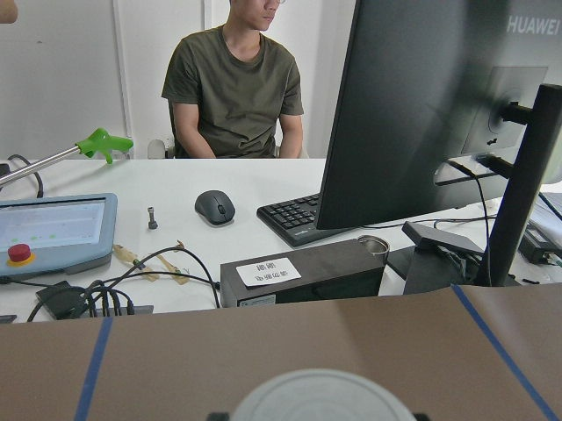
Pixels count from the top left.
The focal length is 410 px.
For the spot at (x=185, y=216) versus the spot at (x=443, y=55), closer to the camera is the spot at (x=443, y=55).
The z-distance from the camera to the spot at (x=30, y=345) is 383 millimetres.
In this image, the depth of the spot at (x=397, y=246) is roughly 766 millimetres.
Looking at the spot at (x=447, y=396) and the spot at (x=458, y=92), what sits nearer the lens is the spot at (x=447, y=396).
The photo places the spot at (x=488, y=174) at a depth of 627 millimetres.
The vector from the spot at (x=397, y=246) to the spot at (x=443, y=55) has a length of 390 millimetres.
